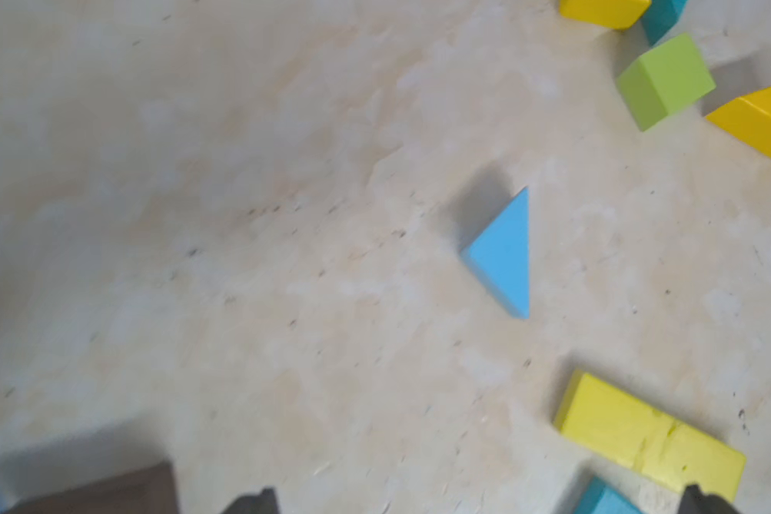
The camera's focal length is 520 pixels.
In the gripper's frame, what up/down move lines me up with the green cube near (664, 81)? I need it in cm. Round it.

Move the gripper 3 cm up.

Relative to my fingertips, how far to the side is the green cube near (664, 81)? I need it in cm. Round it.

It's 9 cm right.

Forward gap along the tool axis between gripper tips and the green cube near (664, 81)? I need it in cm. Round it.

18 cm forward.

